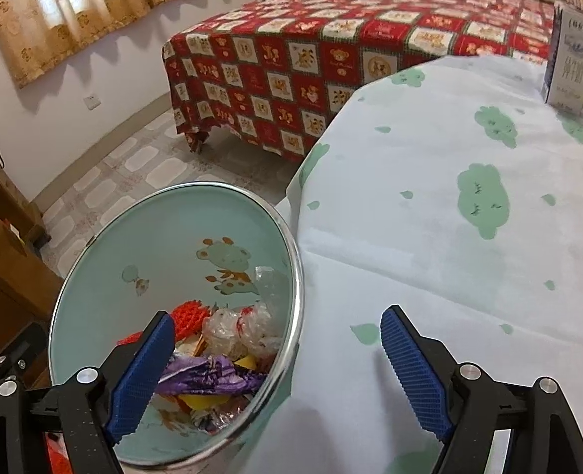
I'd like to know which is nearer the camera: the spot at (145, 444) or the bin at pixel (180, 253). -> the spot at (145, 444)
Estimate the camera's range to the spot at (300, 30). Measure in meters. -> ~0.569 meters
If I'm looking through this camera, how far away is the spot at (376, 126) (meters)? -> ~0.245 meters
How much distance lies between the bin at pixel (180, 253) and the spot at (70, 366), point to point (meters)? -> ~0.162 meters
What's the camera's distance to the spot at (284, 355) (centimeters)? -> ~14.3 centimeters
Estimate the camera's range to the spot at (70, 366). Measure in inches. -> ~7.3 inches
